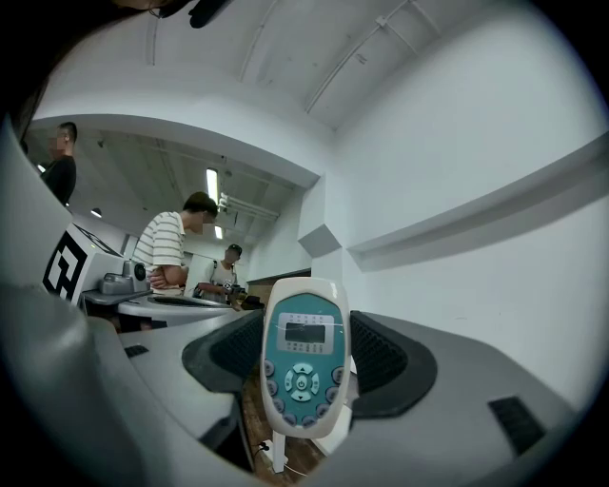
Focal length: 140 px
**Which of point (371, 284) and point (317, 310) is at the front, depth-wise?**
Point (317, 310)

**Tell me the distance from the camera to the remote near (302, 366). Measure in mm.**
69 mm

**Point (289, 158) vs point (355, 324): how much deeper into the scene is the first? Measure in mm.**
1003 mm

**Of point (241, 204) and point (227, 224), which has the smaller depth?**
Point (241, 204)

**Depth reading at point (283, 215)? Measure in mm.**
2938 mm

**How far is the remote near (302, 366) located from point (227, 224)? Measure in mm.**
4499 mm

